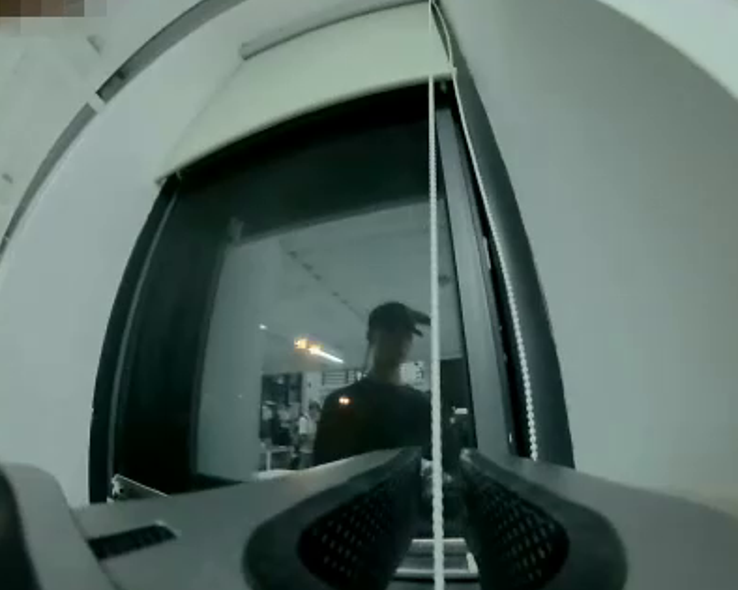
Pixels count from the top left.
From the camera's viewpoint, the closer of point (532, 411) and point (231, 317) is point (532, 411).
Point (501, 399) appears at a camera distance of 0.25 metres.
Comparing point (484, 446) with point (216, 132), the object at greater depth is point (216, 132).
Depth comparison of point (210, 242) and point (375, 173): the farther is point (210, 242).
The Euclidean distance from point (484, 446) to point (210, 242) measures 0.58 metres.
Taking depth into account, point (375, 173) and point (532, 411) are 0.42 metres apart.
